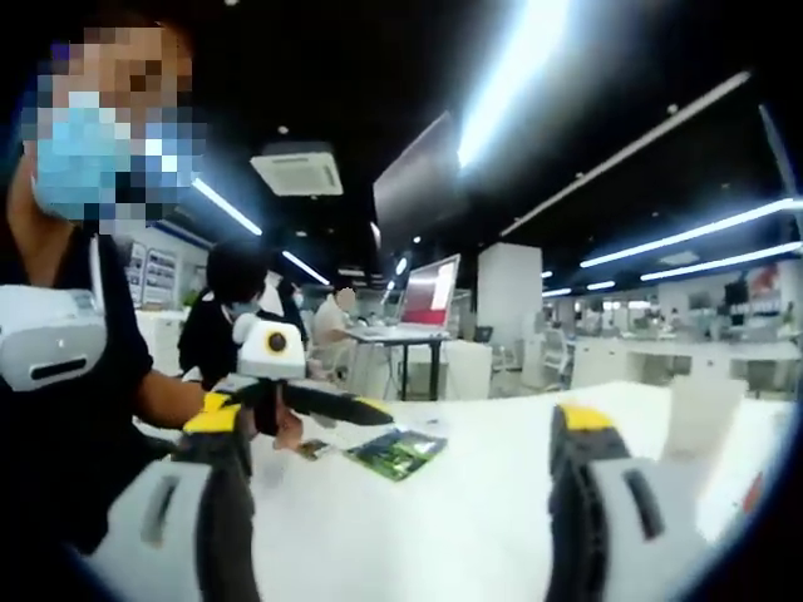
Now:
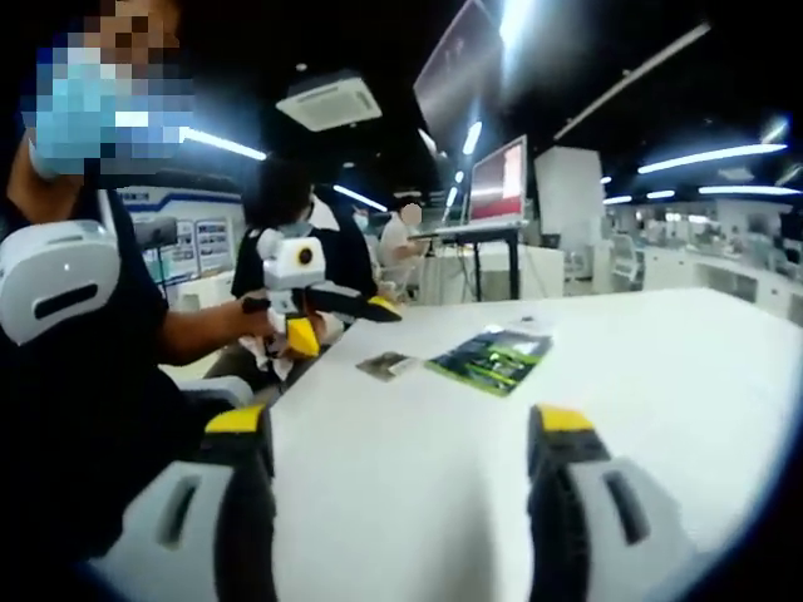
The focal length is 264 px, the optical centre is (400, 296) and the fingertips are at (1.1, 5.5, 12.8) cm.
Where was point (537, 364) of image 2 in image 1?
[430, 461]
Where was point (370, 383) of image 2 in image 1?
[300, 461]
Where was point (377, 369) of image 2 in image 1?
[305, 451]
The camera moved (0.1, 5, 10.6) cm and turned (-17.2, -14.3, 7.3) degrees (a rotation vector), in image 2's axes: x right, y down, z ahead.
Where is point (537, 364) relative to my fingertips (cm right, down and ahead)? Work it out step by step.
Same point in image 1: (430, 461)
Lens distortion: too large to triangulate
Estimated depth ≈ 27.8 cm
Right of the camera ≈ 16.4 cm
Down from the camera ≈ 8.2 cm
Offset = (right, down, depth) − fingertips = (16.4, 8.2, 27.8) − (1.1, 5.5, 12.8) = (15.3, 2.7, 15.0) cm
Would the fingertips close on that exact spot? no
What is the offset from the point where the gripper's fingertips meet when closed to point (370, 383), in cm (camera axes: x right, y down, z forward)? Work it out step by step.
Same point in image 1: (300, 461)
Lens distortion: too large to triangulate
Estimated depth ≈ 28.9 cm
Right of the camera ≈ -3.4 cm
Down from the camera ≈ 9.9 cm
Offset = (right, down, depth) − fingertips = (-3.4, 9.9, 28.9) − (1.1, 5.5, 12.8) = (-4.5, 4.4, 16.1) cm
Would the fingertips close on that exact spot? no
